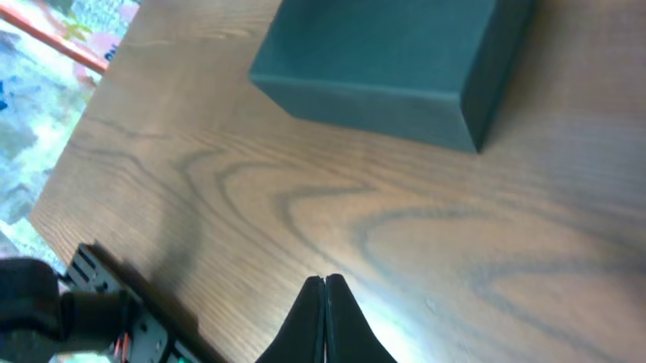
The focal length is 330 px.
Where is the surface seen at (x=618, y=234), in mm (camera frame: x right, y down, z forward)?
(177, 32, 192)

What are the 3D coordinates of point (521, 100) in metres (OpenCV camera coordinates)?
(0.153, -0.061, 0.247)

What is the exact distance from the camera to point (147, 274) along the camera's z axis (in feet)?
1.391

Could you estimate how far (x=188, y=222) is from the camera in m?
0.415

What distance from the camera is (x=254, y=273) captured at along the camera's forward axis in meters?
0.330

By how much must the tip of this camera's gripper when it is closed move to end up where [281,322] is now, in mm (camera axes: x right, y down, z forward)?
(-35, 94, 201)

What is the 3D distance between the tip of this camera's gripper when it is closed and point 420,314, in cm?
17.0

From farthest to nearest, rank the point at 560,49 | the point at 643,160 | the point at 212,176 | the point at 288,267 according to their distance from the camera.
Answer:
the point at 212,176, the point at 288,267, the point at 560,49, the point at 643,160

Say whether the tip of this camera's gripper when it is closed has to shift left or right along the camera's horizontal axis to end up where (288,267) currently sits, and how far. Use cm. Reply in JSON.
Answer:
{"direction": "left", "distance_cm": 3.0}

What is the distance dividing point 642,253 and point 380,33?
0.208 m

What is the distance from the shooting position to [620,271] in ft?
0.613

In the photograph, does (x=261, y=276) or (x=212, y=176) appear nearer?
(x=261, y=276)

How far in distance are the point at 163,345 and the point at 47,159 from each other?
0.936m

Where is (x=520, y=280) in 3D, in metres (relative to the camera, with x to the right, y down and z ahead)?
(0.130, 0.065, 0.211)

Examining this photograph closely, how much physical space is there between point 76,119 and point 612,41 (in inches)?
47.90

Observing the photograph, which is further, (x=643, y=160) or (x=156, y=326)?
(x=156, y=326)

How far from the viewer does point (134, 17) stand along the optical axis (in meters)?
0.811

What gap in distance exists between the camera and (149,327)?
0.345m

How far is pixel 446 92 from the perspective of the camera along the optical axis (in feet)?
0.622

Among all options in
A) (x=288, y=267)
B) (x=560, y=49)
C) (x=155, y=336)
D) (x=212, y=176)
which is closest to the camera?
(x=560, y=49)

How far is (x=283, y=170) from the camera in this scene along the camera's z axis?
0.357m

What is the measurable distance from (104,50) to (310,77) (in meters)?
1.097

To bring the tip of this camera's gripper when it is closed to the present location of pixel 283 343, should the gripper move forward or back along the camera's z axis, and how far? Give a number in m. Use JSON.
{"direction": "back", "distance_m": 0.036}

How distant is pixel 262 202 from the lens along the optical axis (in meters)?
0.358

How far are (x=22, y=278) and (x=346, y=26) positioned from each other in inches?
14.05

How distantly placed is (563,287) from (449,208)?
0.277 feet

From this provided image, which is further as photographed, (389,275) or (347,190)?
(347,190)
